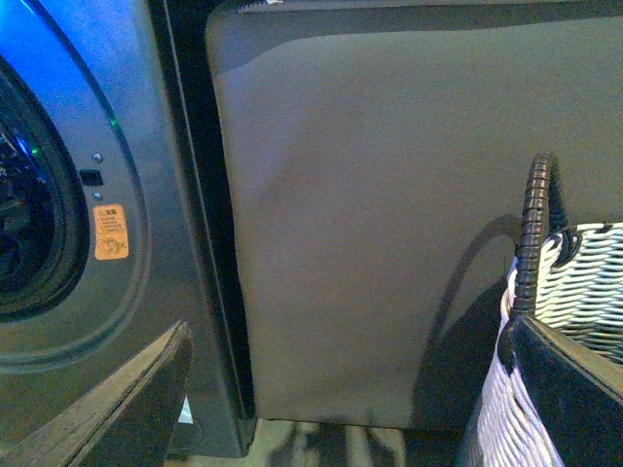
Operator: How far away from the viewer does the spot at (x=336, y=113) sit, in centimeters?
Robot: ~31.2 cm
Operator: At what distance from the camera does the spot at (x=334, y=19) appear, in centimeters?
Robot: ~27.8 cm
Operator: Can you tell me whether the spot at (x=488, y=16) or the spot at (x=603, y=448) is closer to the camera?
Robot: the spot at (x=603, y=448)
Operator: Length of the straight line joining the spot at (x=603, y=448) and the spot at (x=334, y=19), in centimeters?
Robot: ~28.9 cm
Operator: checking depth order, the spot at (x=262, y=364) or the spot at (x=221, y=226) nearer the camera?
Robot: the spot at (x=221, y=226)
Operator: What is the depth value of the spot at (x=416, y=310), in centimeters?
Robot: ~41.0 cm
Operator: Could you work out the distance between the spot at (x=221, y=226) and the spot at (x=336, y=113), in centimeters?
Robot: ~16.7 cm
